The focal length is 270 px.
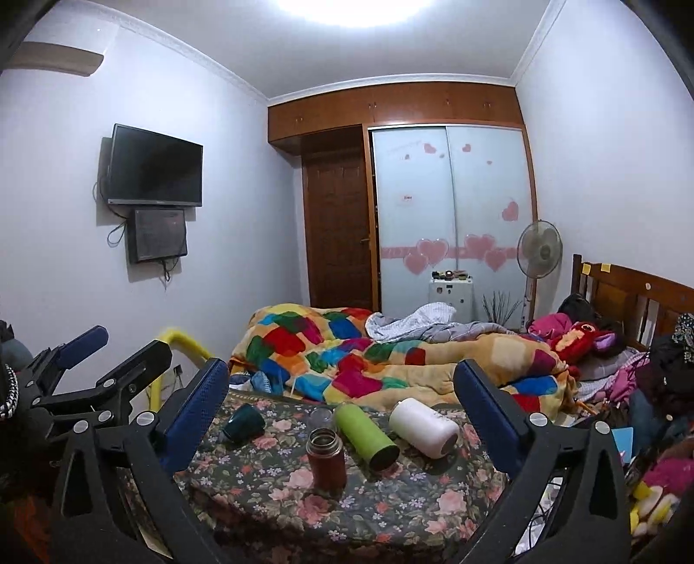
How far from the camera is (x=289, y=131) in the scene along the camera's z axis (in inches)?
95.80

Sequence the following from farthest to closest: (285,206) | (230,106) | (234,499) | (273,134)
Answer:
1. (285,206)
2. (273,134)
3. (230,106)
4. (234,499)

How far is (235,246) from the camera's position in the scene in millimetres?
2119

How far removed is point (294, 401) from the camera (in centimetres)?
80.5

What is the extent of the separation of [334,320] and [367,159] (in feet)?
5.420

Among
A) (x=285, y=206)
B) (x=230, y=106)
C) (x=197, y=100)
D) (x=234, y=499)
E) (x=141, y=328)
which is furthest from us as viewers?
(x=285, y=206)

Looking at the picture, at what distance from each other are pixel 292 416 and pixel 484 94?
2.915 meters

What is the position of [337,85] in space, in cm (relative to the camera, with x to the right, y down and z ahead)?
(-1.0, -203.8, 216.2)

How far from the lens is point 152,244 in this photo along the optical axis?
3.995 ft

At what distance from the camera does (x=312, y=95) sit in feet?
7.491

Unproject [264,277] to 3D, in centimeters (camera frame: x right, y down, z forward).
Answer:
(-72.6, -9.3, 259.1)

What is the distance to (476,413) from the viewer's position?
0.095 meters

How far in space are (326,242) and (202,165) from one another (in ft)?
6.028

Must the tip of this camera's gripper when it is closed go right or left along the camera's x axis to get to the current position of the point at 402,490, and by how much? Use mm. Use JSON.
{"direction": "right", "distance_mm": 114}

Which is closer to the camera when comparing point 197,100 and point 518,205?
point 197,100

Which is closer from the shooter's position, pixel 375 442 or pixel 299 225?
pixel 375 442

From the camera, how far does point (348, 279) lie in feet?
10.631

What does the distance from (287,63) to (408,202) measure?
169.9 centimetres

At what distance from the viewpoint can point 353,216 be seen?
3.074m

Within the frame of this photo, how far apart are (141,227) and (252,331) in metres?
0.847

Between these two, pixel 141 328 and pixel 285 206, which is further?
pixel 285 206

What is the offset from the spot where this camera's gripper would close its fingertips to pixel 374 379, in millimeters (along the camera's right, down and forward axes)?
(130, 298, 797)

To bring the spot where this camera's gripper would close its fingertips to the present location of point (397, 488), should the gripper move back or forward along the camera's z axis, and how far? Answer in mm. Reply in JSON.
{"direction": "forward", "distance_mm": 245}

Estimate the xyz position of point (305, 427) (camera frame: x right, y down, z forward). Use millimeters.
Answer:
(-77, 333, 569)

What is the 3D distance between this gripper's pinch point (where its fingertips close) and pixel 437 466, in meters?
0.459

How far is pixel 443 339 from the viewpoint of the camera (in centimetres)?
100.8

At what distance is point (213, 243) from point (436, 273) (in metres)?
1.810
